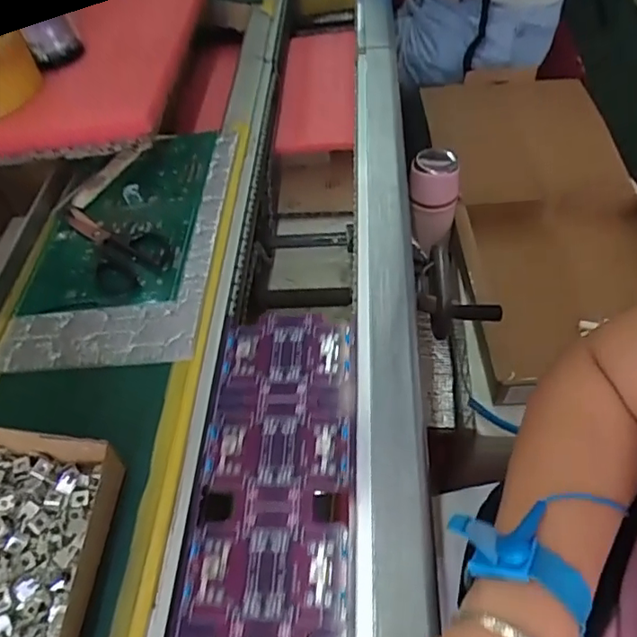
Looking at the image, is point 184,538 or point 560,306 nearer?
point 184,538

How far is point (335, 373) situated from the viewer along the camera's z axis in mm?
430

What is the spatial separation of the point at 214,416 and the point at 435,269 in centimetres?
26.9

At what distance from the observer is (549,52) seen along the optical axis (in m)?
1.083

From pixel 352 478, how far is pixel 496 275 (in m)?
0.505

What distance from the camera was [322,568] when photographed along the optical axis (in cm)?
34.5

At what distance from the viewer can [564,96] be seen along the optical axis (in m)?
0.988

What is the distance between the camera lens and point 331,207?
2.280ft

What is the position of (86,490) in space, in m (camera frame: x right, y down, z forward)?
(-0.153, 0.113, 0.364)

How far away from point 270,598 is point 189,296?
0.806 ft

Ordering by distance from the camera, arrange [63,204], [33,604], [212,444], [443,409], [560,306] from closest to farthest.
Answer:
1. [33,604]
2. [212,444]
3. [63,204]
4. [443,409]
5. [560,306]

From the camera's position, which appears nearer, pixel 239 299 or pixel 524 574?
pixel 524 574

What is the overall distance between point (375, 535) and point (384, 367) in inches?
5.29

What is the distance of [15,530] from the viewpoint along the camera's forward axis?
351mm

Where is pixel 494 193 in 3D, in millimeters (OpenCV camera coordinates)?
(404, -287, 1264)

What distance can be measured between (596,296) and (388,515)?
589 mm

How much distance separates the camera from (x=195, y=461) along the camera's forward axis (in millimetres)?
398

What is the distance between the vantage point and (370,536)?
13.60 inches

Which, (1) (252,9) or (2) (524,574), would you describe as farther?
(1) (252,9)

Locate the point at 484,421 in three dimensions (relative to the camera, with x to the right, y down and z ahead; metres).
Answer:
(0.182, 0.113, 0.606)

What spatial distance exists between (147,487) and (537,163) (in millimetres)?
1077

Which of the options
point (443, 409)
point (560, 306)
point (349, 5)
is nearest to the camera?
point (443, 409)

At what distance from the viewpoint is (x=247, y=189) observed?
0.580 meters
